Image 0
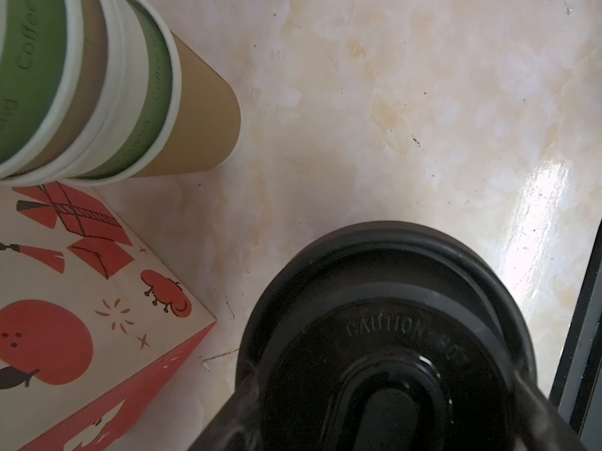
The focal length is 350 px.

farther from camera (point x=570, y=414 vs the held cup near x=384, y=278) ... point x=570, y=414
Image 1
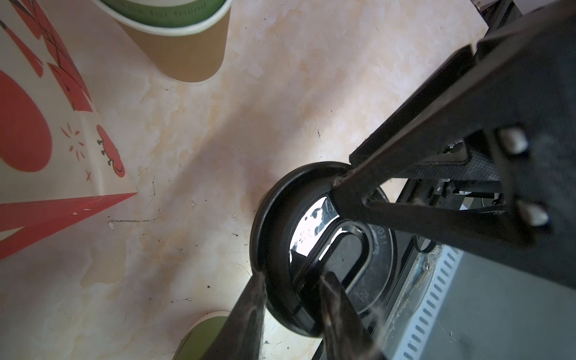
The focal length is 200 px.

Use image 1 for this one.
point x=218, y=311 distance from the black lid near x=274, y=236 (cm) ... 15.0
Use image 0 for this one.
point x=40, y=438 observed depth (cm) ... 15.7
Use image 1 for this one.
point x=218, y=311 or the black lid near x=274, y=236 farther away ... point x=218, y=311
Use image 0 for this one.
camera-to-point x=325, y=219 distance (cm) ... 24.6
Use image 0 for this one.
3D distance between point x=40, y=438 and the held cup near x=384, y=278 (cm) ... 14.6
